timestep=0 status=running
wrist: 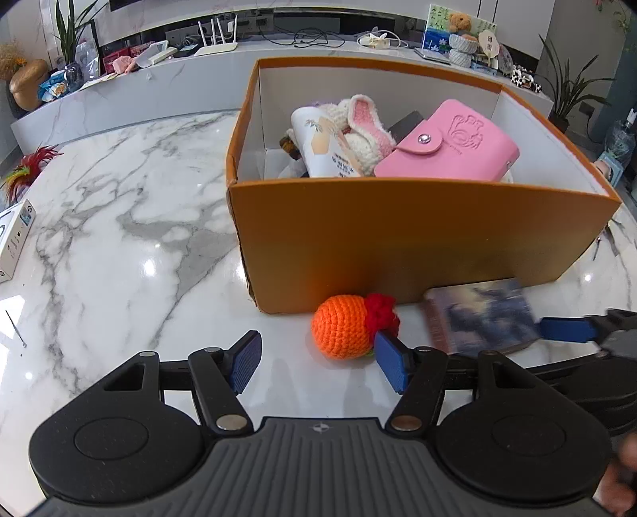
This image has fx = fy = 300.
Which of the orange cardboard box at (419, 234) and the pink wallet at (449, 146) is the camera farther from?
pink wallet
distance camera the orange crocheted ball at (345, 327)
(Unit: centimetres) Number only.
16.2
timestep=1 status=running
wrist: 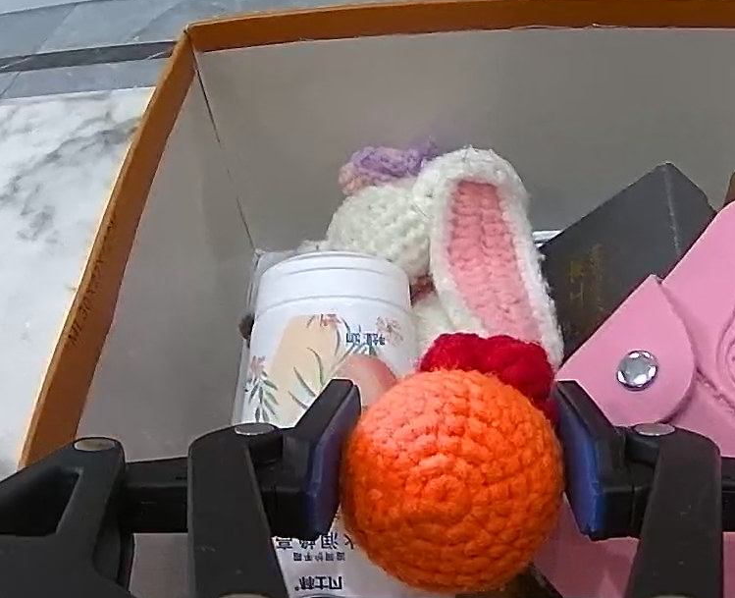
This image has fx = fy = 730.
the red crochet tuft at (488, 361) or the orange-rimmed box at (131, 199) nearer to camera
red crochet tuft
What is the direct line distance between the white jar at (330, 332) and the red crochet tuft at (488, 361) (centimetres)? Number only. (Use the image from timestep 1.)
4.9
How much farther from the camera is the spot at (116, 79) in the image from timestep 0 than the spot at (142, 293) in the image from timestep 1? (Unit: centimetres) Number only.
79.2
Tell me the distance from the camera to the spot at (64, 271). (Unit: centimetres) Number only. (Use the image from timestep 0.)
21.6
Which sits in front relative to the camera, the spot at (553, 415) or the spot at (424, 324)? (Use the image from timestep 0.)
spot at (553, 415)
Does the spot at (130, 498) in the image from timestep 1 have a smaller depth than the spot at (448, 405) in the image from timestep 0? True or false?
true
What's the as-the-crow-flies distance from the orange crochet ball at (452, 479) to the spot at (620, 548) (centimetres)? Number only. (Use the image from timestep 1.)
6.3
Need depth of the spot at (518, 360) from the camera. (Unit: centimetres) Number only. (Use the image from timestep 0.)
18.5
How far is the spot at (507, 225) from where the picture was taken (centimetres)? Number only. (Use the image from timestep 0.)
14.9
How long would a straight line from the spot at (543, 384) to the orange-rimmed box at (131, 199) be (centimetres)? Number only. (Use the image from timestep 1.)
11.7
